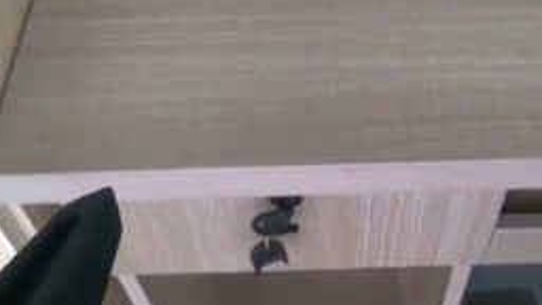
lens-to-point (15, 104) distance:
454 mm
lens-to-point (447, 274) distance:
589 mm
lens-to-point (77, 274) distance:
112 mm
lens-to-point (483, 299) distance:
1106 mm
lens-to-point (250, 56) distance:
470 mm
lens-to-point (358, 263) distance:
529 mm
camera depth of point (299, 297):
1015 mm
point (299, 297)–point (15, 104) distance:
644 mm
